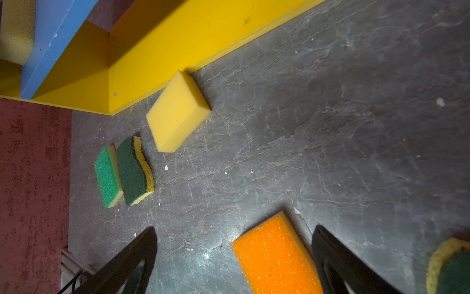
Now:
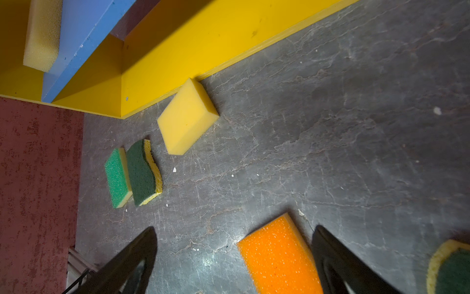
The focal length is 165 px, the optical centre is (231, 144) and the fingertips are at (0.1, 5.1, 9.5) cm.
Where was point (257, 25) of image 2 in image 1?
[250, 12]
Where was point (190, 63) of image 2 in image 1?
[180, 55]
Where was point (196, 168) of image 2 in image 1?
[188, 165]
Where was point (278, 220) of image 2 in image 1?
[273, 219]
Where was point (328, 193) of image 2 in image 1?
[325, 190]
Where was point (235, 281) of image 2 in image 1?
[230, 281]
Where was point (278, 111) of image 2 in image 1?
[272, 105]
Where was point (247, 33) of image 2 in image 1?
[238, 21]
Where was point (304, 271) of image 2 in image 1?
[300, 272]
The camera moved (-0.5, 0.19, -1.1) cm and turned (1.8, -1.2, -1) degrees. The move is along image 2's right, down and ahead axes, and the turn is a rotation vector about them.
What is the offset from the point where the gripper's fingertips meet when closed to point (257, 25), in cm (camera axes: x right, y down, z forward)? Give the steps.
Same point in image 1: (250, 12)
Lens distortion: small
Without the rotation = (250, 12) rotated by (-1.8, 1.2, 1) degrees = (255, 20)
Disparity in y = 20 - 25 = -5 px, too small to triangulate
Estimated depth ≈ 21.5 cm
Right of the camera ≈ 3.4 cm
Down from the camera ≈ -14.4 cm
From the fingertips = (right, down, depth) - fingertips = (3.4, -14.4, 21.5) - (0.1, 5.1, 9.5) = (3.3, -19.5, 12.0) cm
Between the fingers? no
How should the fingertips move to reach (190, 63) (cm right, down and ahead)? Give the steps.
Same point in image 1: (180, 55)
Lens distortion: small
Without the rotation = (180, 55) rotated by (-1.8, 1.2, 1) degrees = (186, 61)
Disparity in x = 186 - 190 = -4 px, too small to triangulate
Estimated depth ≈ 28.2 cm
Right of the camera ≈ -7.1 cm
Down from the camera ≈ -12.9 cm
From the fingertips = (right, down, depth) - fingertips = (-7.1, -12.9, 28.2) - (0.1, 5.1, 9.5) = (-7.2, -18.0, 18.7) cm
Between the fingers? no
